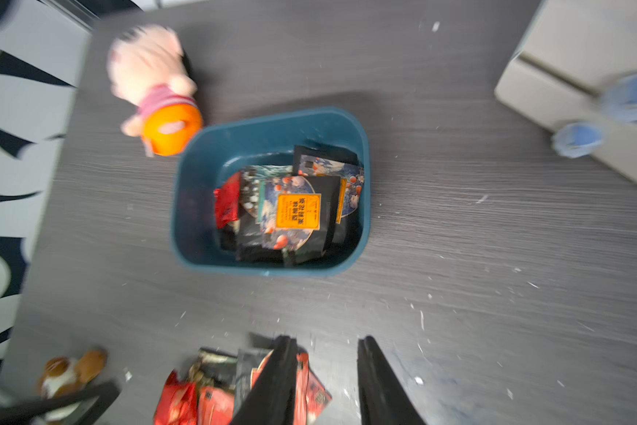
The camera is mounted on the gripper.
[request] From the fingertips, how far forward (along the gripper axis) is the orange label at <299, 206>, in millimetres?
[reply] 182 mm
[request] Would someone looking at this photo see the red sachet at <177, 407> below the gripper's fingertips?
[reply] yes
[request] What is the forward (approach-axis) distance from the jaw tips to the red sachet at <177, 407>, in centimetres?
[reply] 10.0 cm
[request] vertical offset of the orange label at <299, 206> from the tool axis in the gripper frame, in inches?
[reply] down: 1.3 in
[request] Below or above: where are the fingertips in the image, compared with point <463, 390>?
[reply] above
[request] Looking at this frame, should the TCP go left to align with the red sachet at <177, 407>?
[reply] yes
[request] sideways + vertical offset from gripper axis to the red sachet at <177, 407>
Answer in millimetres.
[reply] left: 191 mm and down: 247 mm
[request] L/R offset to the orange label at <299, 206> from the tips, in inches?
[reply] left: 1.7 in
